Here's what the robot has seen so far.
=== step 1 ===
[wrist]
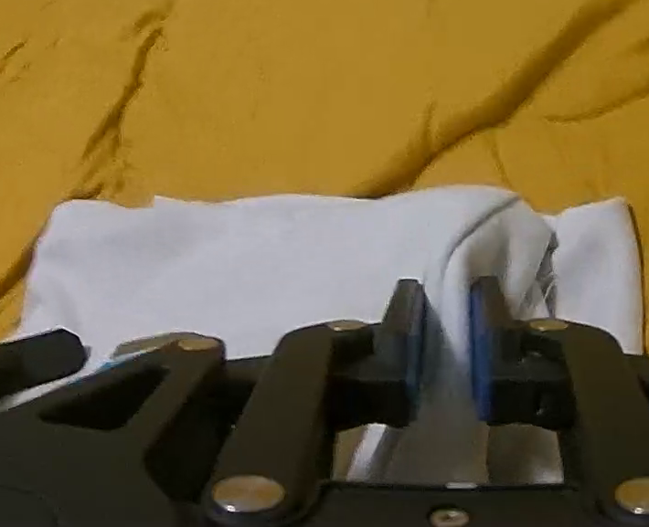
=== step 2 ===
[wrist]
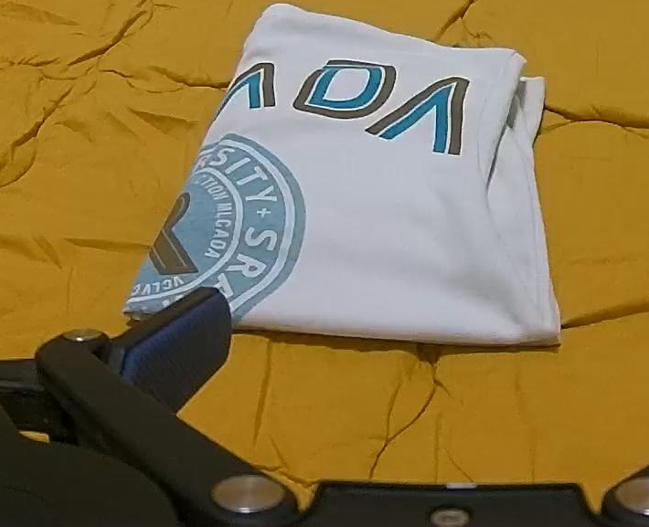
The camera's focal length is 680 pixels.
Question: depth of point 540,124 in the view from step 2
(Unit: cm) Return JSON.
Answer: {"estimate_cm": 44.5}

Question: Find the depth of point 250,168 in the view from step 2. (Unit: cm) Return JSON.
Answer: {"estimate_cm": 43.9}

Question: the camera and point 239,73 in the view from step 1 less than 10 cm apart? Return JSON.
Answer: {"estimate": false}

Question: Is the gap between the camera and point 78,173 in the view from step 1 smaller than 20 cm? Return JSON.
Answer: {"estimate": false}

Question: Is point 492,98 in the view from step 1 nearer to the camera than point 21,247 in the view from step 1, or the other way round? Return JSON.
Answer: {"estimate": "point 492,98 in the view from step 1"}

